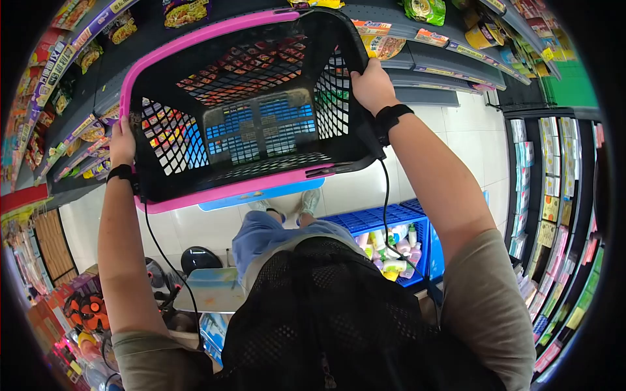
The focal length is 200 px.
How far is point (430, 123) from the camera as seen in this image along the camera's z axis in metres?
1.542

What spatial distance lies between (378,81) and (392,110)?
0.065 metres

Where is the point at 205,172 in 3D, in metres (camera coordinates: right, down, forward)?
(-0.358, -0.072, 0.656)

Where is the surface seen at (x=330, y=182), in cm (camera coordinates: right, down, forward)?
(17.5, -6.8, 136.4)

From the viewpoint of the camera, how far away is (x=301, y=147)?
0.770 metres

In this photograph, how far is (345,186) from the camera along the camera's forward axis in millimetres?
1398

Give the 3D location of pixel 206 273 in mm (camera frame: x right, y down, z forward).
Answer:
(-573, 471, 996)

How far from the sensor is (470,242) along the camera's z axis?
0.176 meters

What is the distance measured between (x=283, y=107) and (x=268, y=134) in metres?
0.126

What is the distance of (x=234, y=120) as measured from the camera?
73.6 cm

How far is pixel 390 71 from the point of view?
0.827 metres

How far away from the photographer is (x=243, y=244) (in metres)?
0.642

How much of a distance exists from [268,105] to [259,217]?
43.9cm

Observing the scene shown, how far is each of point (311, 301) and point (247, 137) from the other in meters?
0.671

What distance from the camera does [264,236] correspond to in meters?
0.644

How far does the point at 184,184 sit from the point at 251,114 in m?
0.385

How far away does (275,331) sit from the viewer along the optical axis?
0.608ft
